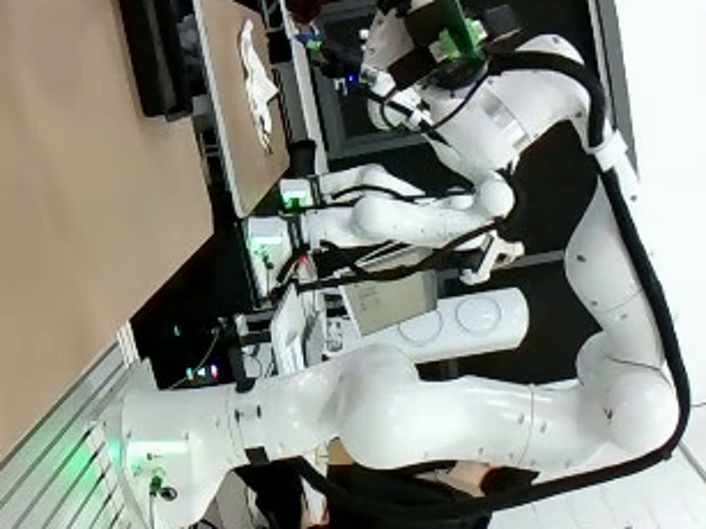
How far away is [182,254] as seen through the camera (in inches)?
38.76

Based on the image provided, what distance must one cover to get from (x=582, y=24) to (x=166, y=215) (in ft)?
14.319

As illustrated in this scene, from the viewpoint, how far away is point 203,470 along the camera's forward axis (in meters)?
1.051

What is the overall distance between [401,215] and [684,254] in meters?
3.338

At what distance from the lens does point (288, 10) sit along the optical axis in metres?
4.425

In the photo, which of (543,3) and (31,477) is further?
(543,3)

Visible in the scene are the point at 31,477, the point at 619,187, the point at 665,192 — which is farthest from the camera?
the point at 665,192

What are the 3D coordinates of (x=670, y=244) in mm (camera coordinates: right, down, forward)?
(1915, -138, 4798)

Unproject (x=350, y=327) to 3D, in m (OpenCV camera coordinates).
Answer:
(-0.009, 0.247, 3.266)

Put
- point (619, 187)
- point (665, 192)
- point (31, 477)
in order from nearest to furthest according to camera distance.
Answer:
point (31, 477) → point (619, 187) → point (665, 192)

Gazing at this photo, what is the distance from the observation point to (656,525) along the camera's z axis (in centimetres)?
388.9

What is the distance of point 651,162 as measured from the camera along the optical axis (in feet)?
15.336

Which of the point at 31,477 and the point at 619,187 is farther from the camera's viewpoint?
the point at 619,187

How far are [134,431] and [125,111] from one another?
41.4cm

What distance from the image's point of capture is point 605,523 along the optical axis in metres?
4.021

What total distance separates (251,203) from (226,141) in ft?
0.860

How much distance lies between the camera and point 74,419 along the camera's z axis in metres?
0.931

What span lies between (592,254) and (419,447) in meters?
0.311

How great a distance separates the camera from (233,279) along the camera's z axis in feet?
6.917

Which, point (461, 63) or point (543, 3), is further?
point (543, 3)

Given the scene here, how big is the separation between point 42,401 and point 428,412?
21.21 inches

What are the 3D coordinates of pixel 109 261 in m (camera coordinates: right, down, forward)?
(-0.222, -0.005, 0.740)

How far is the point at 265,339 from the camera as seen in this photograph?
7.180 ft
